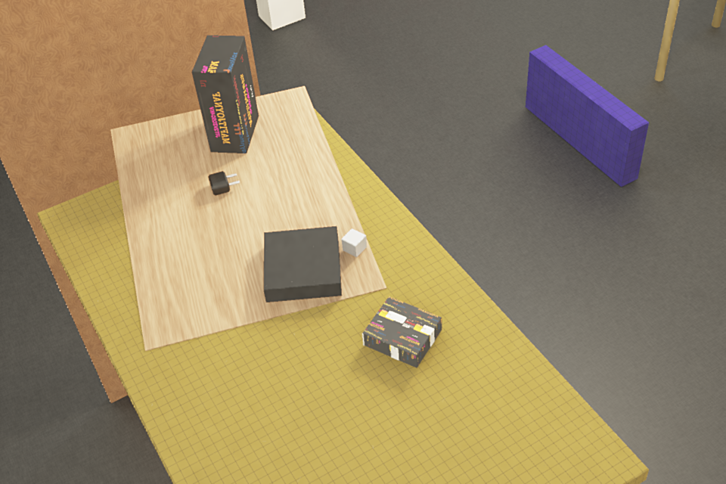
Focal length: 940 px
Query: How far does the camera sit from the box near (402, 331)?
Result: The box near (402, 331) sits about 1.28 m away.
Query: How far does the camera sit from the charger near (221, 182)?
Result: The charger near (221, 182) sits about 1.51 m away.
Query: How far does the camera sit from the point at (323, 100)?
Result: The point at (323, 100) sits about 3.09 m away.
Query: How far does the camera sit from the point at (435, 482)?
Result: The point at (435, 482) sits about 1.15 m away.
Query: How far does the camera sit from the point at (297, 294)?
Result: The point at (297, 294) sits about 1.36 m away.
